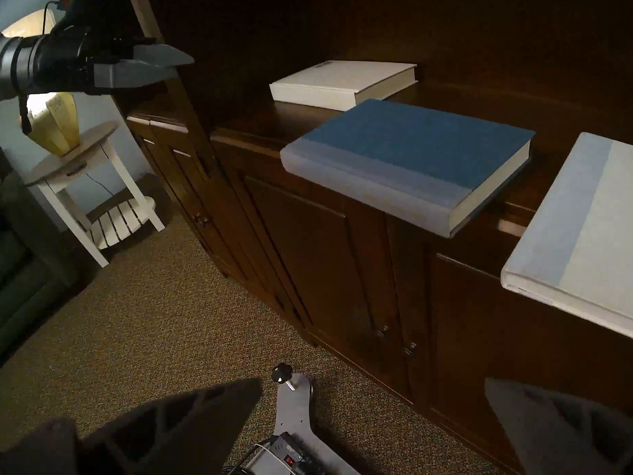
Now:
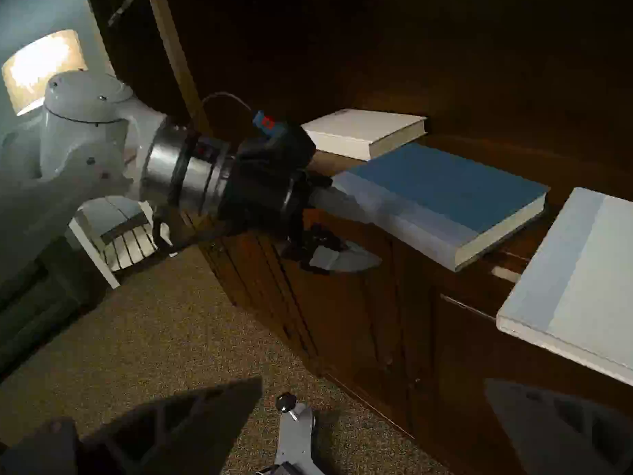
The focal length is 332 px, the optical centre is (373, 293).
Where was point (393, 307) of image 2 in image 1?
[386, 271]
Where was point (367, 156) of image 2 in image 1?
[352, 106]
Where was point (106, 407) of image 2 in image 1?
[102, 387]
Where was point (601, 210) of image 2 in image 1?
[610, 156]
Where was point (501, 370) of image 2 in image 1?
[503, 333]
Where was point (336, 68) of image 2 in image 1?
[317, 17]
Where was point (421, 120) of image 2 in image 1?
[412, 68]
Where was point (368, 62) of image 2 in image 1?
[352, 8]
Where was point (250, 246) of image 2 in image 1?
[235, 213]
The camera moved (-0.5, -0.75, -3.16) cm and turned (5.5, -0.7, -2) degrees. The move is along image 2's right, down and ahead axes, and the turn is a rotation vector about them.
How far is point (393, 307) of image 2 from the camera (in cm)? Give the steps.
In image 1: (386, 271)
Lens distortion: small
Corrected for the turn = (386, 271) rotated by (-5.5, 0.7, 2) degrees = (390, 303)
Shift in y = 303 - 307 = -4 px, too small to triangulate
Depth by eye ≈ 52.3 cm
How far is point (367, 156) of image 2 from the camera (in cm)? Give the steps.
In image 1: (352, 106)
Lens distortion: too large to triangulate
Depth by eye ≈ 55.2 cm
